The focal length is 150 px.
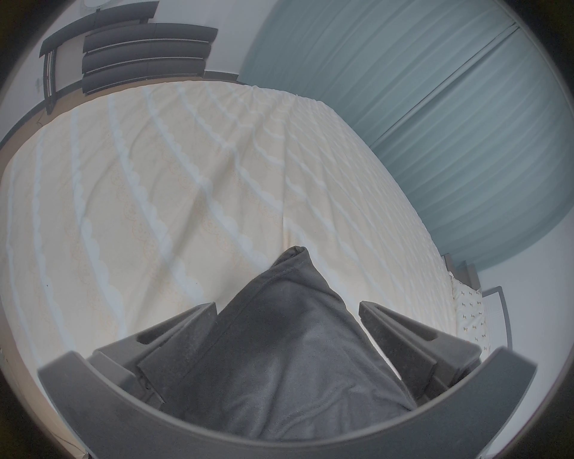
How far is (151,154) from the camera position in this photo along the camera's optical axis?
15.9 centimetres

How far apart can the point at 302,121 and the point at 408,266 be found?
585 mm

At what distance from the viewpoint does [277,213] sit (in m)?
0.226

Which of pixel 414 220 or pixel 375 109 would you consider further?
pixel 375 109

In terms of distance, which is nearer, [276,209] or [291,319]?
[291,319]

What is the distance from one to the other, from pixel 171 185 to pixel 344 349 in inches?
12.08

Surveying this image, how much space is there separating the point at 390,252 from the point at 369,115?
117.8cm

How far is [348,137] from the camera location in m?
0.678

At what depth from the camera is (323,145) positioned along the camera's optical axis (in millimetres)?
441

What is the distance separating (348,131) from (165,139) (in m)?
0.871

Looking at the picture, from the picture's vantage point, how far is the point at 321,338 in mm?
160

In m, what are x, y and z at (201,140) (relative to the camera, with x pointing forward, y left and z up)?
(0.211, 0.136, 0.144)

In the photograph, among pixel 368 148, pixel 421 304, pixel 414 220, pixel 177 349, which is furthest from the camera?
pixel 368 148

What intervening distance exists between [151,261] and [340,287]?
0.812 ft

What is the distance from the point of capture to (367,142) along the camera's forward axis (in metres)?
1.070

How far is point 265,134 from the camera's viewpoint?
0.998 feet

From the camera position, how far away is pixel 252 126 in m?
0.289

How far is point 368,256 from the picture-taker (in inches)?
11.99

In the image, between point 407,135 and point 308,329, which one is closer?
point 308,329

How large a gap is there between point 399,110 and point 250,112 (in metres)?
1.199

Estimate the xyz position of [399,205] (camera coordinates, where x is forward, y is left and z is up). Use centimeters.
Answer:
(63.2, -53.7, 11.5)

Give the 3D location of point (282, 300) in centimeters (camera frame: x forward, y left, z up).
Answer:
(16.3, 0.3, -7.8)

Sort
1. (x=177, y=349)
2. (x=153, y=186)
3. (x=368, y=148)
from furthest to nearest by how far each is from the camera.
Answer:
(x=368, y=148) > (x=153, y=186) > (x=177, y=349)
